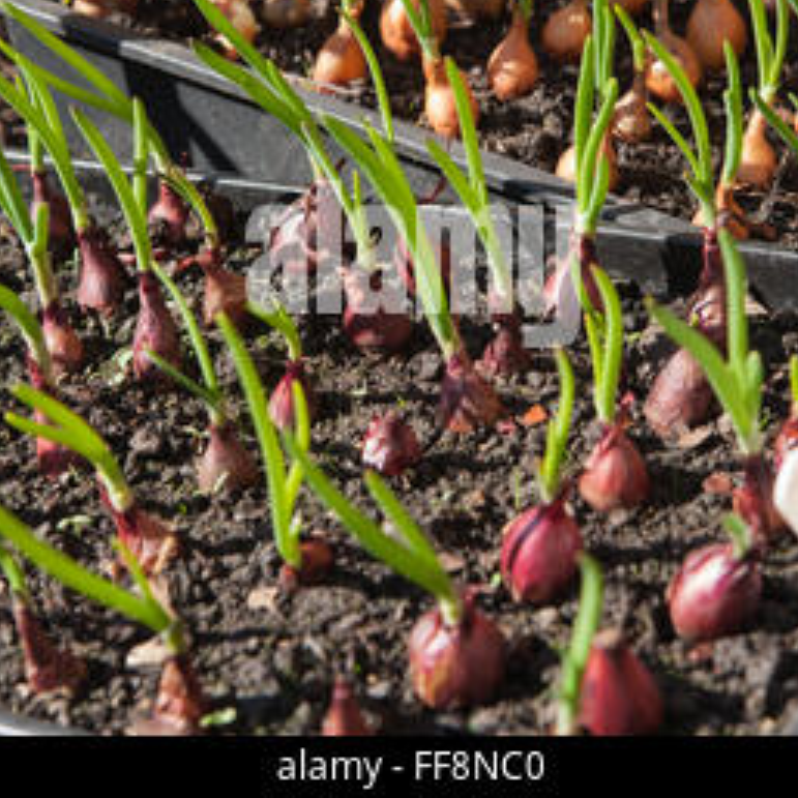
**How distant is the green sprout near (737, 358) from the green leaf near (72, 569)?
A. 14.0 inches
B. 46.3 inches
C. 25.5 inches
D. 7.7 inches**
D.

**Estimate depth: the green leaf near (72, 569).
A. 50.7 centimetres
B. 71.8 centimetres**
B.

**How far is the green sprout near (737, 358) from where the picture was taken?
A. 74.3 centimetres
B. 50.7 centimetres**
A.

